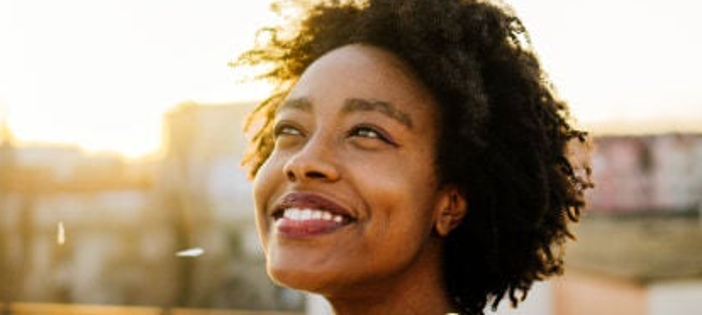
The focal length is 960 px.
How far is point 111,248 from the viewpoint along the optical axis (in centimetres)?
3278

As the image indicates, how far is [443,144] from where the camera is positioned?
65.4 inches

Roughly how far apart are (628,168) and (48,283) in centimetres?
2055

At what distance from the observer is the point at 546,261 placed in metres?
1.86

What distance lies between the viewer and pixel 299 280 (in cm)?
158

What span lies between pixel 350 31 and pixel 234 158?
99.2 feet

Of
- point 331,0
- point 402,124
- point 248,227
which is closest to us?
point 402,124

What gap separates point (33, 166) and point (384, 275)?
3543cm

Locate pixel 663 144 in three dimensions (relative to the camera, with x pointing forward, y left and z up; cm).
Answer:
(3478, -1167, 50)

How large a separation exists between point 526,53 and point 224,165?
102 feet

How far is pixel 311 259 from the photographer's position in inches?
62.5

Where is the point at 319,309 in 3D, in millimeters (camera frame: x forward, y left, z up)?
(15729, 499, -2484)

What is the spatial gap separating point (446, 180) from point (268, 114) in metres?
0.55

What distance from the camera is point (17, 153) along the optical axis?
3341 centimetres

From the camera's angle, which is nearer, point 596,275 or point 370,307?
point 370,307

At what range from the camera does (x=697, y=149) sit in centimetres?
3438

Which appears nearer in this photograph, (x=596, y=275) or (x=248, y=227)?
(x=596, y=275)

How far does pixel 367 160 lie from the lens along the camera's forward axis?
1605mm

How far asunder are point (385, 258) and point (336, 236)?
90 mm

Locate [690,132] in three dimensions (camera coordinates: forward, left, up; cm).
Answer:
(3486, -1275, 95)

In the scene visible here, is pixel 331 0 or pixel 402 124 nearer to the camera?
pixel 402 124

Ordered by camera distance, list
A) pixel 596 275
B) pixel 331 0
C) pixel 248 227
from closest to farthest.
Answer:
pixel 331 0 < pixel 596 275 < pixel 248 227

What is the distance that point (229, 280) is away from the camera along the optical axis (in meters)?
30.5
